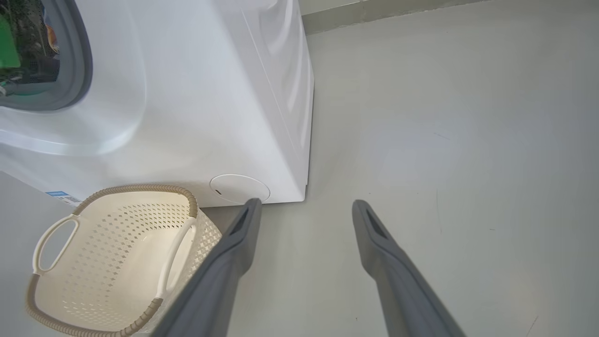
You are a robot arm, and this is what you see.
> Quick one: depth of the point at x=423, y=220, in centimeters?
Close to 37 centimeters.
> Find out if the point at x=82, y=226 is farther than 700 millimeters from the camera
No.
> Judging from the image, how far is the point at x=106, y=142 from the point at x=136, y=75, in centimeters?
I'd say 17 centimeters.
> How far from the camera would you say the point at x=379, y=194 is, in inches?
16 inches, roughly.
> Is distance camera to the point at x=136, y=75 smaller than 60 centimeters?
Yes.
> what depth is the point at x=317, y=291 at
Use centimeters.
About 36 centimeters.
